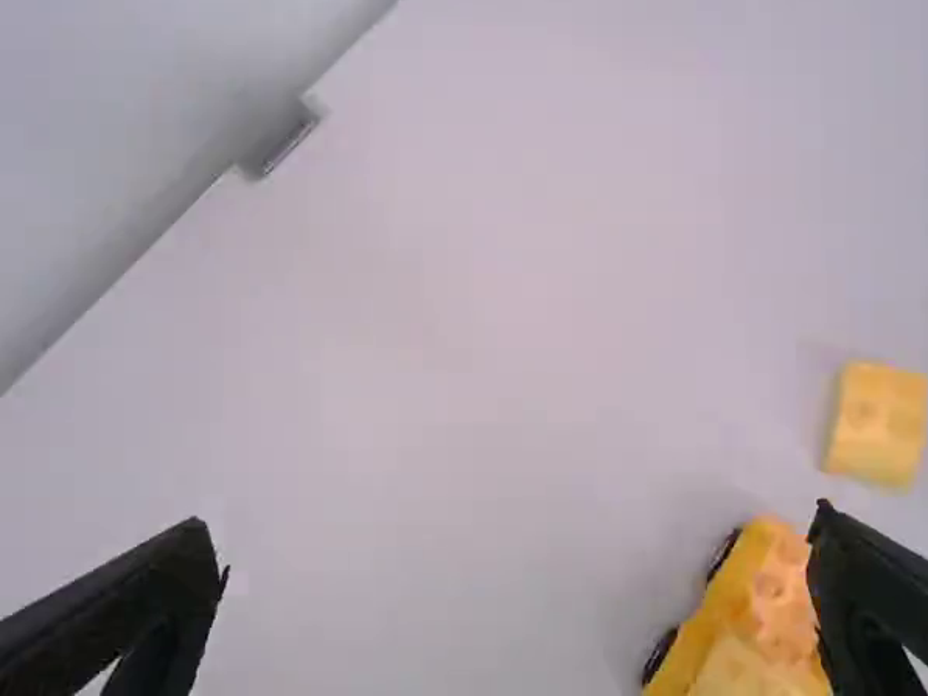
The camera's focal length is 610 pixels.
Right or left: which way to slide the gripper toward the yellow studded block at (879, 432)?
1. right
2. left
1
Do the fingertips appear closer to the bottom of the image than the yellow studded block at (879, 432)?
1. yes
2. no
1
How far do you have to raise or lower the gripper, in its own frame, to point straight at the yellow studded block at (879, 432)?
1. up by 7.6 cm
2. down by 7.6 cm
2
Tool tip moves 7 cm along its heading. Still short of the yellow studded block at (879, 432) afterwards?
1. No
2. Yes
2
